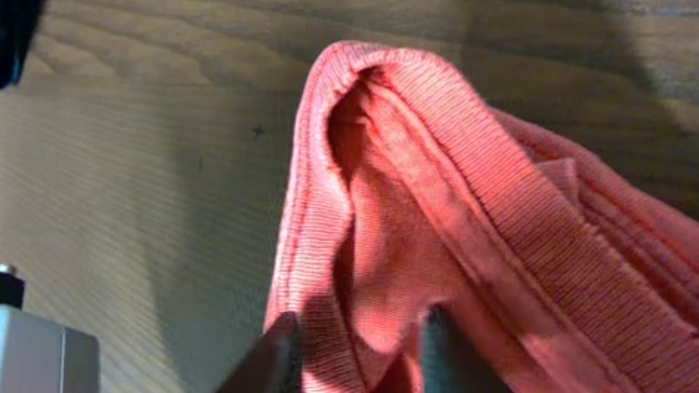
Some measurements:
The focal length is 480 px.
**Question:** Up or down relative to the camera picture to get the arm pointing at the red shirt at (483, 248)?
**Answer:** up

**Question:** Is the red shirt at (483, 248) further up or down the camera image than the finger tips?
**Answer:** up

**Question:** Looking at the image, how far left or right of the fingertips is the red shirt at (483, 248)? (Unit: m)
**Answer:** right 0.024

